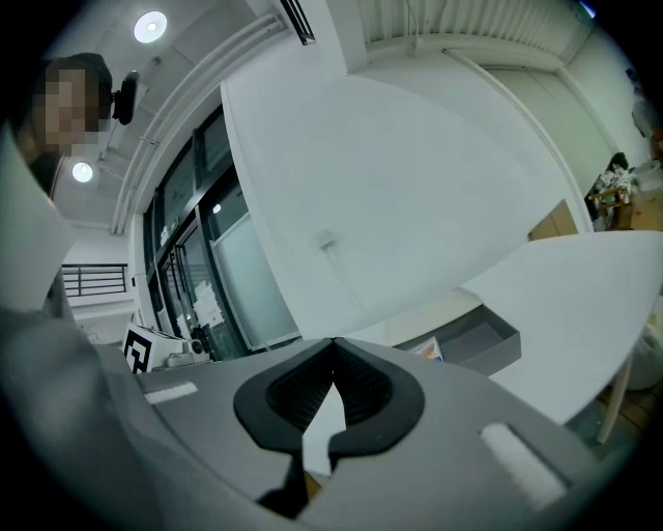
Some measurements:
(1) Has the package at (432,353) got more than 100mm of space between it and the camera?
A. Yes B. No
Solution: A.
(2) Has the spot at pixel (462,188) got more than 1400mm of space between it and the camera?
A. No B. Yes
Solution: A.
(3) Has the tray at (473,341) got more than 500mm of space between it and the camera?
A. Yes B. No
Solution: B.
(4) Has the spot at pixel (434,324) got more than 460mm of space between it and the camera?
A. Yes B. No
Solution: B.
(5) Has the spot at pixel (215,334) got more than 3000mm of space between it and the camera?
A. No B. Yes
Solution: A.
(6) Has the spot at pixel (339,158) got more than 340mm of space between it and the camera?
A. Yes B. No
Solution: A.
